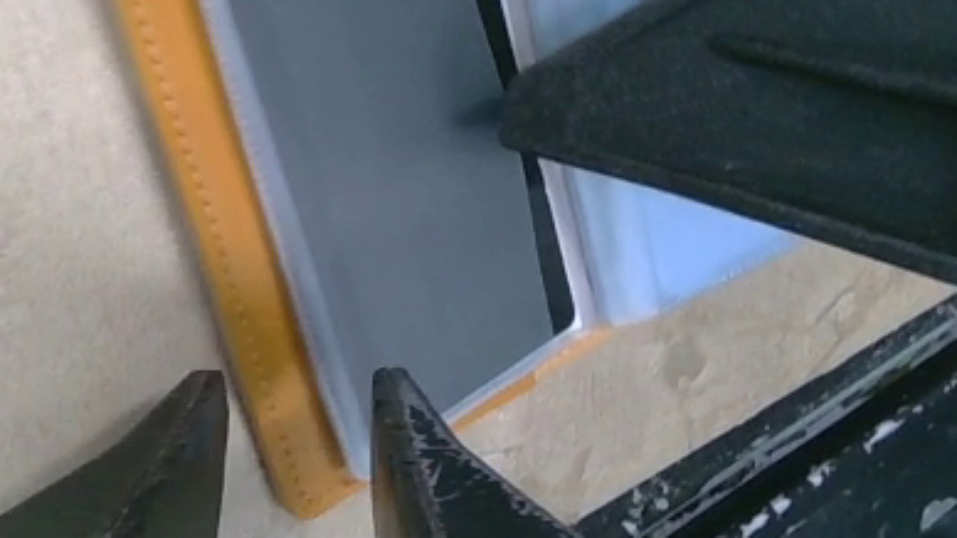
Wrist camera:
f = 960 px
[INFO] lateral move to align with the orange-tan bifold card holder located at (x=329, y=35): right by 0.5 cm
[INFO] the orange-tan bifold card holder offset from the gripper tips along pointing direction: 4.8 cm
